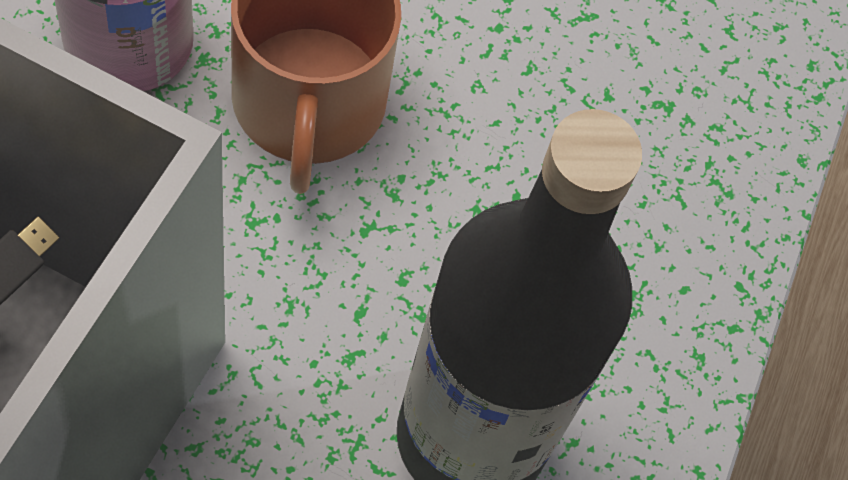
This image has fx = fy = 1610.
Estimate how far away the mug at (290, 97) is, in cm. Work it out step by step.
Physical span ≈ 8.1 cm
Endpoints: (231, 97), (387, 97)
Apparent span = 387 − 231 = 156 px
Depth = focal length × physical span ÷ apparent span = 1610 × 8.1 ÷ 156 = 83.6 cm
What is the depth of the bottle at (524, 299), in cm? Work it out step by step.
Physical span ≈ 7.4 cm
Endpoints: (439, 274), (625, 329)
Apparent span = √((625 − 439)² + (329 − 274)²) = 194 px
Depth = focal length × physical span ÷ apparent span = 1610 × 7.4 ÷ 194 = 61.4 cm
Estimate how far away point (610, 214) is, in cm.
54.0
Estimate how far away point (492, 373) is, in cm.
61.5
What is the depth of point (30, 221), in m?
0.76
